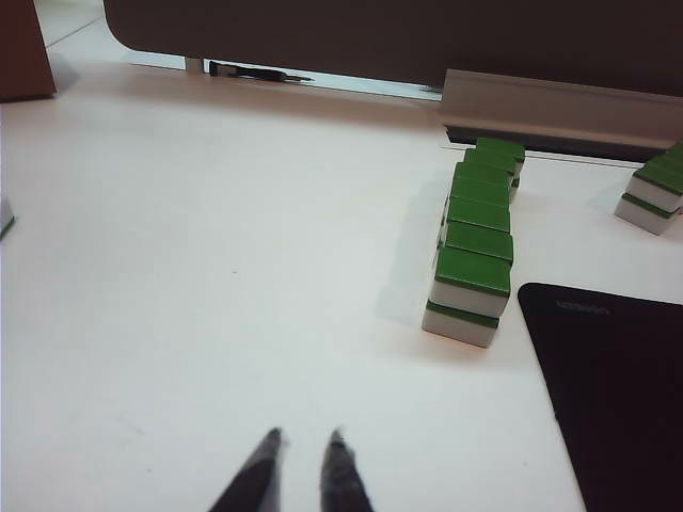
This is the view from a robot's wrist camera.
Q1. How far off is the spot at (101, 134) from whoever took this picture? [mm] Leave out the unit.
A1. 467

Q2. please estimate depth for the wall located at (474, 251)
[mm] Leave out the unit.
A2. 305

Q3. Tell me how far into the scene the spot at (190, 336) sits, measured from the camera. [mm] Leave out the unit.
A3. 278

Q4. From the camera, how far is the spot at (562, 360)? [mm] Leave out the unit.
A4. 293

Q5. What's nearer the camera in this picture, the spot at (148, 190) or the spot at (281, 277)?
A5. spot at (281, 277)

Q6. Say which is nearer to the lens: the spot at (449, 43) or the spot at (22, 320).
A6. spot at (22, 320)

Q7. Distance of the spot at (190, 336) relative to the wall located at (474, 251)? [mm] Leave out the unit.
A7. 178

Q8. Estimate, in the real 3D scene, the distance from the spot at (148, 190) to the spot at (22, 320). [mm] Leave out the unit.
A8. 155

